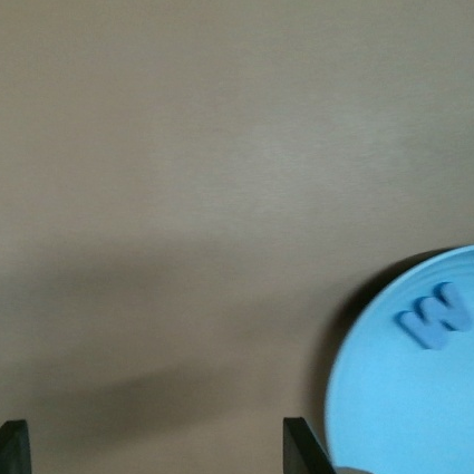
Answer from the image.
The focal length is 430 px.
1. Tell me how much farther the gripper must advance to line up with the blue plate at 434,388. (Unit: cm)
10cm.
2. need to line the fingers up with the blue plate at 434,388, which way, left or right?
Right.
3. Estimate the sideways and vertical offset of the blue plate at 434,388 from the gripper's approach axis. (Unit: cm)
17cm right; 3cm down.
